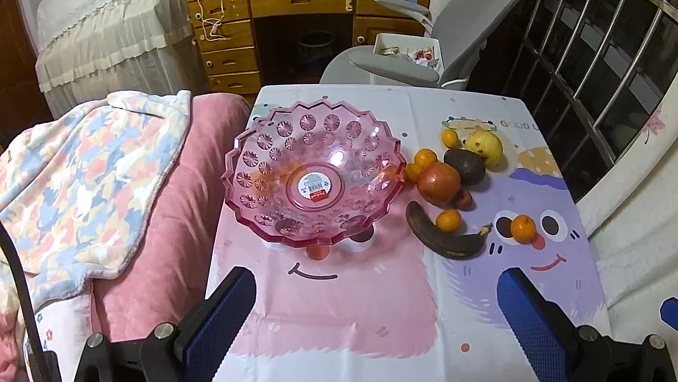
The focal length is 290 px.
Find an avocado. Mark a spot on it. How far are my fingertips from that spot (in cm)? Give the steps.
Where the fingertips would meet: at (373, 264), depth ≈ 13.1 cm
Avocado: at (463, 165), depth ≈ 45.9 cm
Ahead = object depth - fingertip depth = 45.9 - 13.1 = 32.8 cm
Right of the fingertips ≈ 14.8 cm
Down from the fingertips ≈ -7.3 cm
Distance = √(ahead² + right² + down²) = √(32.8² + 14.8² + (-7.3)²) = 36.7 cm
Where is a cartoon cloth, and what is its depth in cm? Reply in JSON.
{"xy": [355, 320], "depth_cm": 35.3}
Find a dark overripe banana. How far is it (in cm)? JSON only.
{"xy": [440, 238], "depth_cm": 40.3}
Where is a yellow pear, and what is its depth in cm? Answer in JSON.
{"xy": [485, 147], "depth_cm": 47.2}
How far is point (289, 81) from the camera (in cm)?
172.0
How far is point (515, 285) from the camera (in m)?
0.095
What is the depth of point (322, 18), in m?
1.557
